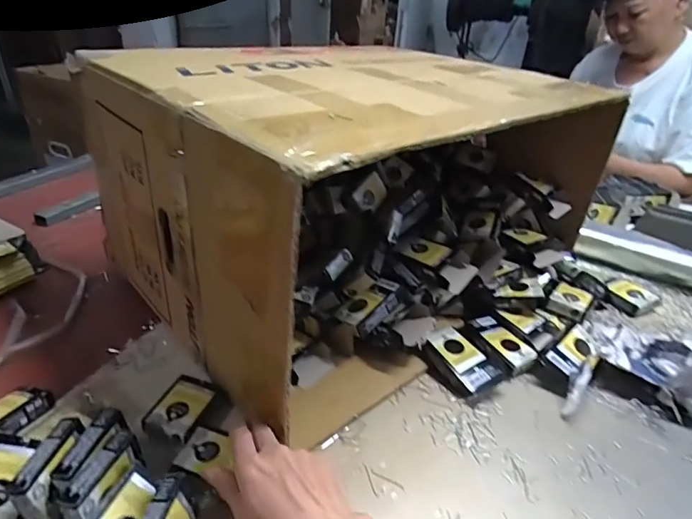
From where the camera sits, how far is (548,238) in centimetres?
72.1

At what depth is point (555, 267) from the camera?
70.1 centimetres

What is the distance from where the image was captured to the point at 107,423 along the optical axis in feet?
1.324

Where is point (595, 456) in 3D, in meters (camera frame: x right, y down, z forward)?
(0.259, 0.205, 0.486)

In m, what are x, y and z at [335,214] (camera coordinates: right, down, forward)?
(-0.016, -0.064, 0.660)

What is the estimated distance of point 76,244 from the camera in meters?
0.785

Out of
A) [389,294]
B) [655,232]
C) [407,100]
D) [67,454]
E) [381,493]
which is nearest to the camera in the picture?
[67,454]

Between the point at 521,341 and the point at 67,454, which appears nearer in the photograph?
the point at 67,454

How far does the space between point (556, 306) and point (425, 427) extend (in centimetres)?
28.1

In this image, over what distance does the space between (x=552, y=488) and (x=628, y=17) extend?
3.737ft

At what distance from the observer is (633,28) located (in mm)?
1145

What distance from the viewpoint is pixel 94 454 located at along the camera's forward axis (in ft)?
1.236

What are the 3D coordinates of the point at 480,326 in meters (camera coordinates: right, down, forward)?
(0.178, 0.089, 0.615)

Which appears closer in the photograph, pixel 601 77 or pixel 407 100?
pixel 407 100

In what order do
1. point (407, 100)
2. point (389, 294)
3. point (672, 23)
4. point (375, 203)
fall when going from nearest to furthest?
point (407, 100) < point (389, 294) < point (375, 203) < point (672, 23)

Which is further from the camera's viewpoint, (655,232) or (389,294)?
(655,232)

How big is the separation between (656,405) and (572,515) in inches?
8.10

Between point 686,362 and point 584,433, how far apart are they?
7.00 inches

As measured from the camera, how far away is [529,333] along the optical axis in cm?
59.7

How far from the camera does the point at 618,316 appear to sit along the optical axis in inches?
27.95

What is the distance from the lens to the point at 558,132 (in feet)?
2.358

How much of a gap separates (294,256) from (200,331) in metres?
0.239

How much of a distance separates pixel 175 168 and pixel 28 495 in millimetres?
293
